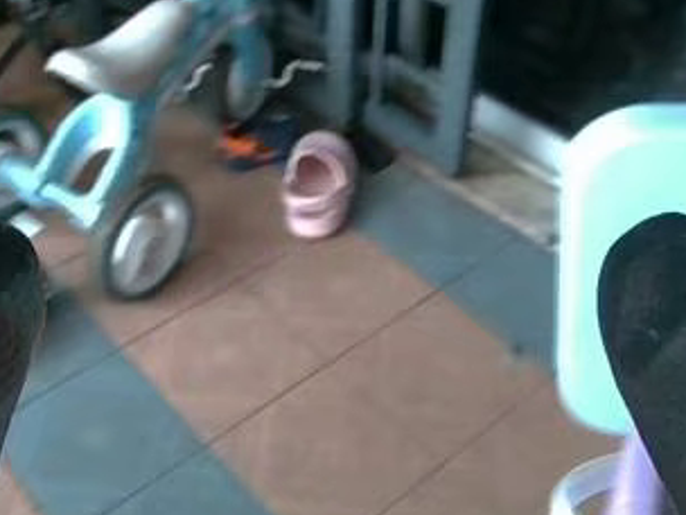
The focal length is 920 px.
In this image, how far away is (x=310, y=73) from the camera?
55.00 inches

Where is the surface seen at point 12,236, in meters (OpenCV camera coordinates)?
(-0.035, -0.002, 0.095)

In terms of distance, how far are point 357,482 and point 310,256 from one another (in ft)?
1.12

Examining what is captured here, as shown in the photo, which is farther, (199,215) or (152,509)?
(199,215)

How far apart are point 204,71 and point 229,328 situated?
43.1 centimetres

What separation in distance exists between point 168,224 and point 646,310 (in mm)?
1071

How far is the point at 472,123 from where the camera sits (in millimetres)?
1263

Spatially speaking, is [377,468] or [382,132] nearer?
[377,468]

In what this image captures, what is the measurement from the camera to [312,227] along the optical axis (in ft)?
4.05

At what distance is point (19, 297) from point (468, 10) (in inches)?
44.21

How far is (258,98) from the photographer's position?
54.25 inches

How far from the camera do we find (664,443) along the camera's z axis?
94mm

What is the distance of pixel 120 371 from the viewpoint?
3.601 ft

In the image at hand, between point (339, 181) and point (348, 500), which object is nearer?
point (348, 500)

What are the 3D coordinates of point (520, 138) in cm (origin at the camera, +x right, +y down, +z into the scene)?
(25.2, -17.0, 133.1)

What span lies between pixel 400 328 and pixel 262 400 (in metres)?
0.20

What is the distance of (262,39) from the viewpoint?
1.34m

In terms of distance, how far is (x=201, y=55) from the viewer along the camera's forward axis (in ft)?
4.11

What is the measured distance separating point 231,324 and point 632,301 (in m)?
1.07

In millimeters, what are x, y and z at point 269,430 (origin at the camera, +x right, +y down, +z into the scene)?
(-85, 196, 1044)

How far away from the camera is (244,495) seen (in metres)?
0.99
